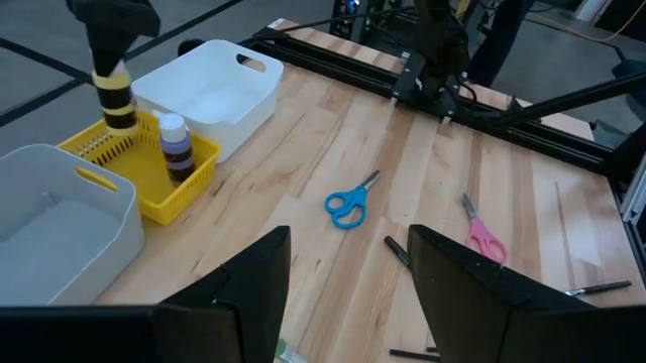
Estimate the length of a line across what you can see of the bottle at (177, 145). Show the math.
Real size ≈ 3.1 cm
Edges: (162, 149), (189, 143)
Size in pixels = √((189 - 162)² + (149 - 143)²) = 28 px
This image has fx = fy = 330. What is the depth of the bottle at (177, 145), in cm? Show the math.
Distance from the camera = focal length · real size / size in pixels = 330 · 3.1 / 28 = 36.5 cm
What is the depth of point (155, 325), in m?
0.035
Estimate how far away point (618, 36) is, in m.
3.742
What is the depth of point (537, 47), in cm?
328.4
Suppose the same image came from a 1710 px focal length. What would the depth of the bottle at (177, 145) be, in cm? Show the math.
Distance from the camera = focal length · real size / size in pixels = 1710 · 3.1 / 28 = 189.3 cm
